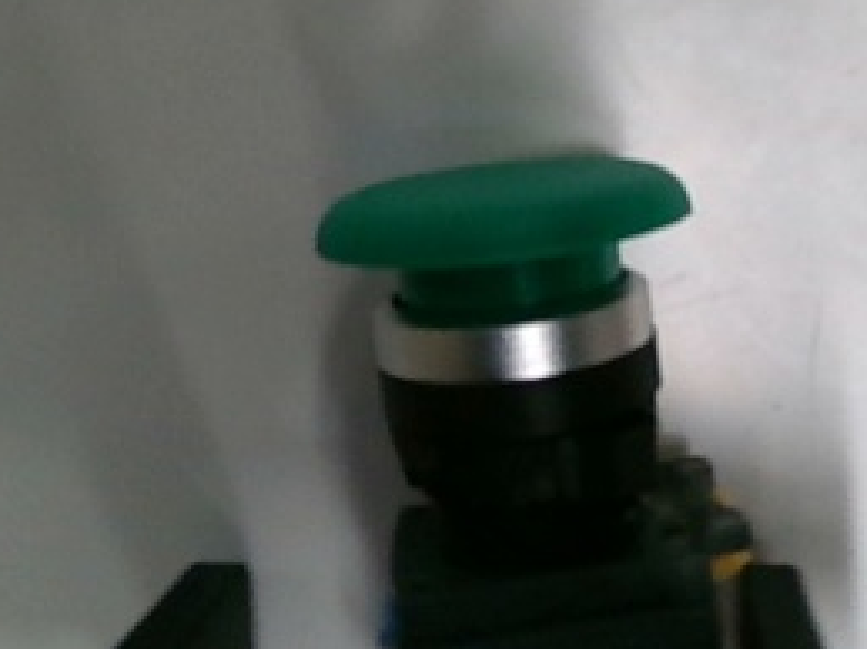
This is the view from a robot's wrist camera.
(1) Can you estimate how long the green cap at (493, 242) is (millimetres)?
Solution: It comes to about 34 millimeters.
